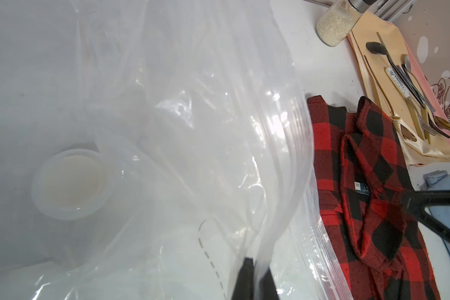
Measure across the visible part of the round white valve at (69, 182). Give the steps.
Physical size ≈ 5.7 cm
Edges: (55, 154), (87, 216)
Size in the image = √((87 - 55)² + (216 - 154)²) = 70 px
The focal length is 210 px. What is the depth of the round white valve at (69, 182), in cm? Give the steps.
Depth = focal length · physical size / size in the image = 210 · 5.7 / 70 = 17.1 cm
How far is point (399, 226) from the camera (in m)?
0.290
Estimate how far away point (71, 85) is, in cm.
19.8
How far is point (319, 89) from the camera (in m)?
0.372
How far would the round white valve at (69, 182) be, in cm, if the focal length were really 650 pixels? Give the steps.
Depth = focal length · physical size / size in the image = 650 · 5.7 / 70 = 52.9 cm
